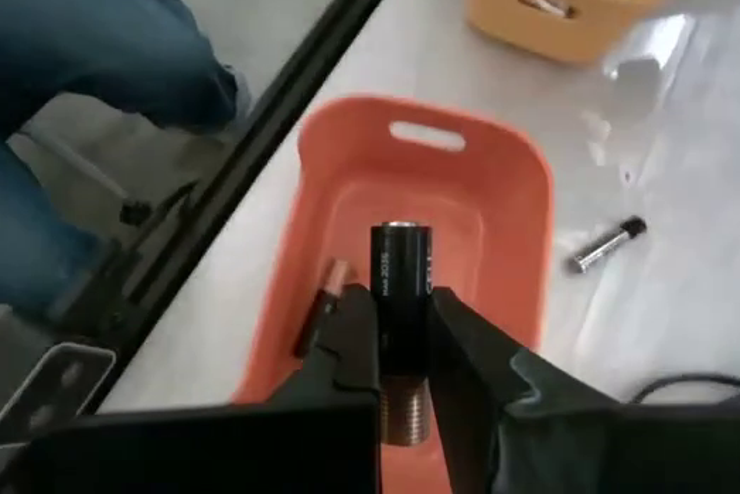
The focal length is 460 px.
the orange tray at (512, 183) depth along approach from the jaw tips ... 0.105m
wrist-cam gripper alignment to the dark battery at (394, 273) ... Left by 0.005m, up by 0.014m
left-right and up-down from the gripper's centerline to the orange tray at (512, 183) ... Right by 0.053m, up by 0.007m
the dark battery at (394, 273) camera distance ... 0.098m
